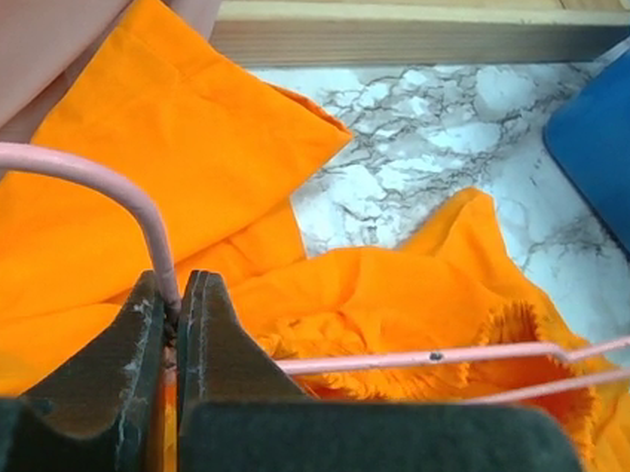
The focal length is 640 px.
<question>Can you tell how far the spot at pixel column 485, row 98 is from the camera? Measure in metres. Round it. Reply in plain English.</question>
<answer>Measured from the camera, the spot at pixel column 485, row 98 is 0.54 metres away.</answer>
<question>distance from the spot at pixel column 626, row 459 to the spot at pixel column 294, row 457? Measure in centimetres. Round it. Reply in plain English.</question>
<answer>The direct distance between the spot at pixel column 626, row 459 and the spot at pixel column 294, row 457 works out to 46 centimetres.</answer>
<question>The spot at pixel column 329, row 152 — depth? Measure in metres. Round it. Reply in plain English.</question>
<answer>In camera coordinates, the spot at pixel column 329, row 152 has a depth of 0.36 metres.</answer>
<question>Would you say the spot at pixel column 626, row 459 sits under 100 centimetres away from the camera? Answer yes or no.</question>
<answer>Yes.</answer>
